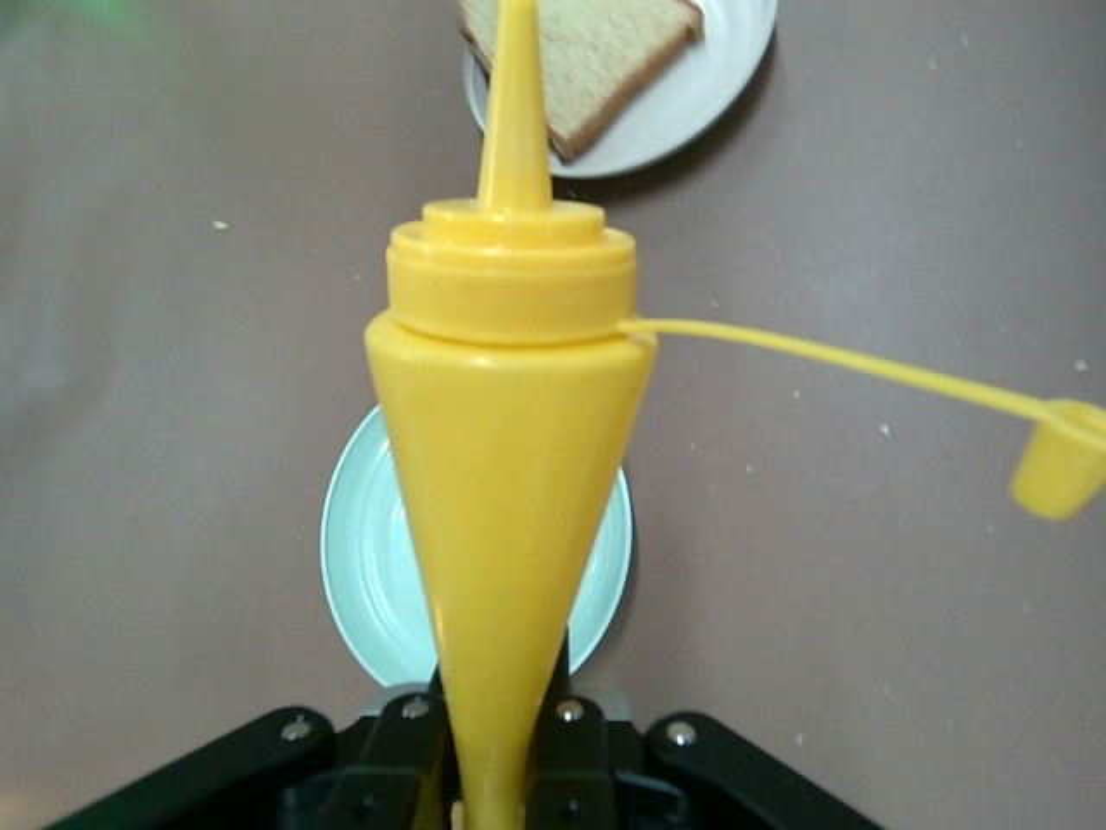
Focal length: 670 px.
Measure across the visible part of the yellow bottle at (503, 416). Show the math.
Actual size ≈ 3.8 cm
Opposite edges: (391, 440), (644, 387)
Size in the image = √((644 − 391)² + (440 − 387)²) = 258 px
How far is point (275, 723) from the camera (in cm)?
11.0
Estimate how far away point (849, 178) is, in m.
0.364
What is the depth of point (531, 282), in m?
0.088
